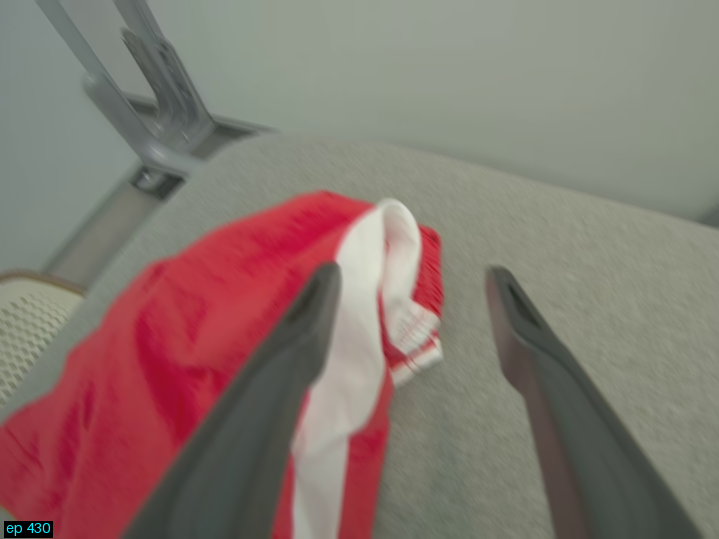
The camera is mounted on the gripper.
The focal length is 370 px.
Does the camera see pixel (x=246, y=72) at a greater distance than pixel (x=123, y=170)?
nope
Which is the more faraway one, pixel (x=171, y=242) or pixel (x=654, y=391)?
pixel (x=171, y=242)
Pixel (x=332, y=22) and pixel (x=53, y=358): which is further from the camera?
pixel (x=332, y=22)
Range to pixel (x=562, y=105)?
~45cm
